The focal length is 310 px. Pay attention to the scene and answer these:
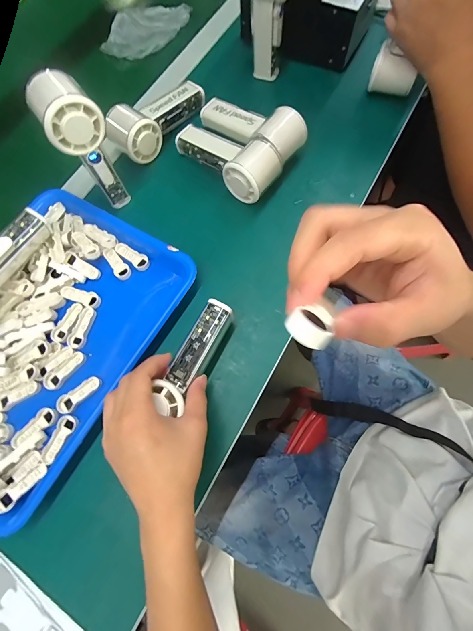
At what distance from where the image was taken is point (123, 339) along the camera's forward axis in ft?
1.21

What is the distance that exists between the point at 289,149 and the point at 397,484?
445mm

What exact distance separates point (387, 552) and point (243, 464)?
0.23 meters

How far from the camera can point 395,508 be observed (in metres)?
0.37

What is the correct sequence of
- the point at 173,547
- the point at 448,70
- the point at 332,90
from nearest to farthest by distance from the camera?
the point at 173,547 < the point at 448,70 < the point at 332,90

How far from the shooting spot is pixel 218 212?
414 mm

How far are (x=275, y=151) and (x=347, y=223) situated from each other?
0.27 meters

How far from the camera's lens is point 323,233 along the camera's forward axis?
162mm

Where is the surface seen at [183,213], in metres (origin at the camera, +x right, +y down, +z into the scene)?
(-0.073, -0.141, 0.425)

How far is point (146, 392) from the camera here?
0.844 feet

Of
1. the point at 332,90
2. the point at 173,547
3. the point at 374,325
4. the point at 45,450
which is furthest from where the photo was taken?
the point at 332,90

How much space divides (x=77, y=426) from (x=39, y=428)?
0.04 metres

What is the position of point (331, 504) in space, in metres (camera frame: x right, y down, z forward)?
(0.136, 0.272, 0.441)

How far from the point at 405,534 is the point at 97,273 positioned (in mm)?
488

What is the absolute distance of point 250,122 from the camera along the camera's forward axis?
16.36 inches

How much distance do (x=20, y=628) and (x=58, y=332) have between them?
280 mm

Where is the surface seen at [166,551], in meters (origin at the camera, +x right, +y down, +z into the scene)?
(-0.051, 0.171, 0.223)

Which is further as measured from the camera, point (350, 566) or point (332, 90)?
point (332, 90)

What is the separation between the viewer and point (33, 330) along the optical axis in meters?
0.36

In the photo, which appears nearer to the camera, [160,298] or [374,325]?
[374,325]

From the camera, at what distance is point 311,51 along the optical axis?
473 mm

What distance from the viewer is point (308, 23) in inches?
17.46
